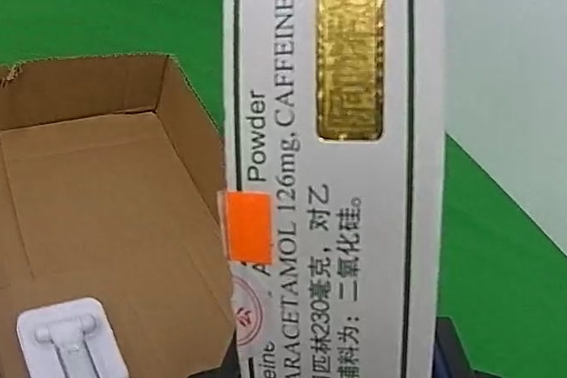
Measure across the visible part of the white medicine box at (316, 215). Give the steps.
True size ≈ 3.4 cm
Edges: (229, 215), (440, 215)
Apparent size = 440 − 229 = 211 px
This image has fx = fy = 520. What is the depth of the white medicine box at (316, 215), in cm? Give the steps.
Distance = focal length × true size ÷ apparent size = 520 × 3.4 ÷ 211 = 8.4 cm
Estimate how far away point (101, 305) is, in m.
0.333
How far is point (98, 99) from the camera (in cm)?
46.4
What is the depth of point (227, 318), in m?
0.391
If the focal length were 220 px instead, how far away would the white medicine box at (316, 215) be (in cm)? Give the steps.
Distance = focal length × true size ÷ apparent size = 220 × 3.4 ÷ 211 = 3.5 cm
